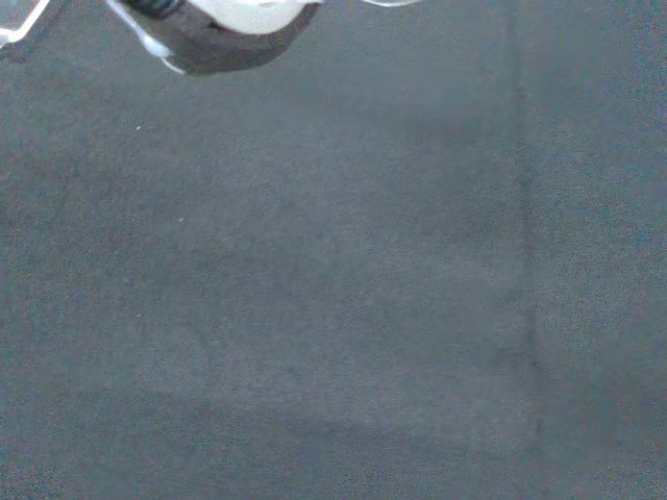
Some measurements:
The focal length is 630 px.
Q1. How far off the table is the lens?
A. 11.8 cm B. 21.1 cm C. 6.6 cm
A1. B

